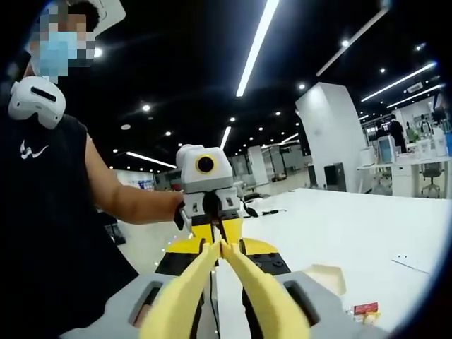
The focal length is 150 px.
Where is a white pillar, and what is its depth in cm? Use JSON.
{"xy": [255, 152], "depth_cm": 580.8}
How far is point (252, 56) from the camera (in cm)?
143.2
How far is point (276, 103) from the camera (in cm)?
329.3
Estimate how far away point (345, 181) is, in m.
2.115
